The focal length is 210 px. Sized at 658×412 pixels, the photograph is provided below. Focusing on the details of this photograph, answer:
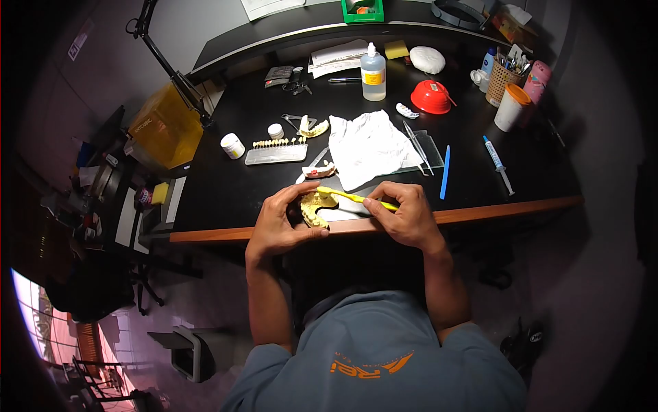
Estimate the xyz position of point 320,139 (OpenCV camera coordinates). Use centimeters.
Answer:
(-2.1, -16.3, 44.9)

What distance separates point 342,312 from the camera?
1.378 ft

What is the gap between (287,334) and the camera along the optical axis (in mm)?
376

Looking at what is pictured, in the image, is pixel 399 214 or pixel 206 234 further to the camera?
pixel 206 234

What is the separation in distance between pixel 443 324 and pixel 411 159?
34.4 cm

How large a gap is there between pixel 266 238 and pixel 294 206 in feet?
0.308

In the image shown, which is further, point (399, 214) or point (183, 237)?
point (183, 237)

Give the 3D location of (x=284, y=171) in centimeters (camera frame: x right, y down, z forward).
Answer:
(-9.5, -8.8, 42.7)

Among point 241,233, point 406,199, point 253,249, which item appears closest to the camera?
point 406,199

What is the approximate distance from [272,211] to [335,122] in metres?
0.234

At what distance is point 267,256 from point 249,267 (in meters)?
0.038

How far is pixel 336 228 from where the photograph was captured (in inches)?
14.14

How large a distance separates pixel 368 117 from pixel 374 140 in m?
0.080

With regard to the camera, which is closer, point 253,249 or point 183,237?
point 253,249

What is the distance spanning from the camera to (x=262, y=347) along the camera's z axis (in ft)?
1.094

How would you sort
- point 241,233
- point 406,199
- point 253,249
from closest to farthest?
point 406,199 → point 253,249 → point 241,233

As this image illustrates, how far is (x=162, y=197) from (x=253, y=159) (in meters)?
0.678

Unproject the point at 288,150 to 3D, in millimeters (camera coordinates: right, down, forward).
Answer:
(-91, -138, 444)

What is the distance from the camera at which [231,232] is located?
0.398 metres

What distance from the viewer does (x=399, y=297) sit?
0.447 m

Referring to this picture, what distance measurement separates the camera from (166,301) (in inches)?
45.98

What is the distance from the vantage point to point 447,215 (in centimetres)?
33.8

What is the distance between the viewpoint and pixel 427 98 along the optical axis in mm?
431
